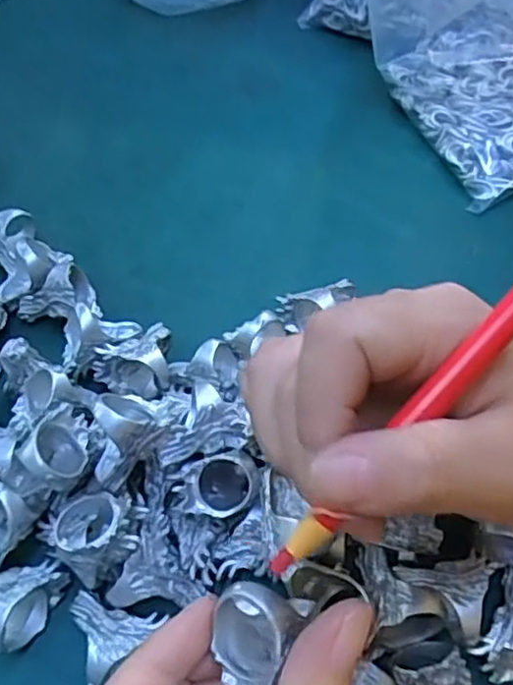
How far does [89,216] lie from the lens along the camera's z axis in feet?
1.239

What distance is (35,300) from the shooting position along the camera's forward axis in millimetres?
325

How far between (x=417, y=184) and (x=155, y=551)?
0.245 metres

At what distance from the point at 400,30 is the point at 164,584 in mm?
357

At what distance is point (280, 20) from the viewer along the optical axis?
0.466 m

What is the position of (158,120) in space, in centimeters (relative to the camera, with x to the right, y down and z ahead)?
(-6.3, -14.3, 41.4)

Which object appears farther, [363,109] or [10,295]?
[363,109]

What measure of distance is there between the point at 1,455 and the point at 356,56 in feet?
1.096

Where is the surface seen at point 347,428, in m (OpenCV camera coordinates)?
(0.023, 0.022, 0.166)

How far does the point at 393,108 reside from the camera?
1.311 ft

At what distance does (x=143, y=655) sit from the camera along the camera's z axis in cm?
18.1

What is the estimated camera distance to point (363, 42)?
43.1 centimetres

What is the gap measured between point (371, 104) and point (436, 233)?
0.108 metres

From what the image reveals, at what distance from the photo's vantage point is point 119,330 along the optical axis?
320mm

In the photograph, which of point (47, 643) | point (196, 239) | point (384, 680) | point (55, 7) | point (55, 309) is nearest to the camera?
point (384, 680)

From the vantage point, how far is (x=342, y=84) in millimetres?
420

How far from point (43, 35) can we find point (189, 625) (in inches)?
17.24

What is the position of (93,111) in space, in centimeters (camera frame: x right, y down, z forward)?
(-10.8, -15.4, 42.9)

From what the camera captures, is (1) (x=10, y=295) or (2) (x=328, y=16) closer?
(1) (x=10, y=295)

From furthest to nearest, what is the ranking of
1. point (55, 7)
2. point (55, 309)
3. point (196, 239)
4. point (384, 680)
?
point (55, 7), point (196, 239), point (55, 309), point (384, 680)

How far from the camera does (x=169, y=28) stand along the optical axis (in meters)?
0.462

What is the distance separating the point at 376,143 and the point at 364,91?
4.6 cm

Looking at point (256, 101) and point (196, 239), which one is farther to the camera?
point (256, 101)
